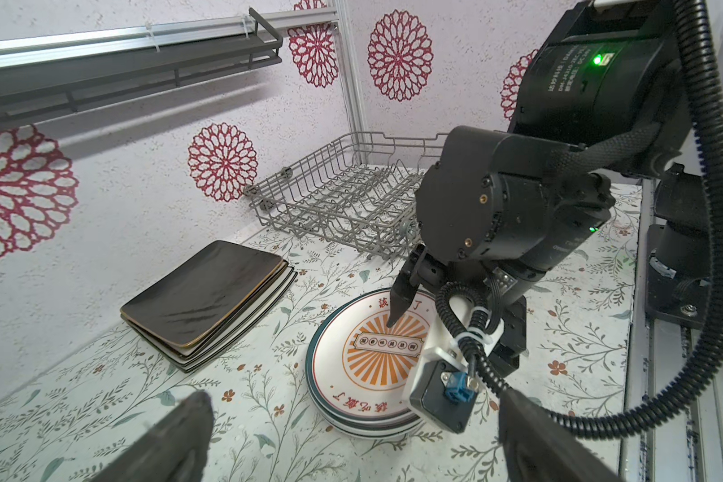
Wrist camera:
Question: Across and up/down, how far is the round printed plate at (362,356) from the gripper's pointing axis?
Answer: right 0.8 cm / down 20.8 cm

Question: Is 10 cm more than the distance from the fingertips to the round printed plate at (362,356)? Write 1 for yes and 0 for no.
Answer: 0

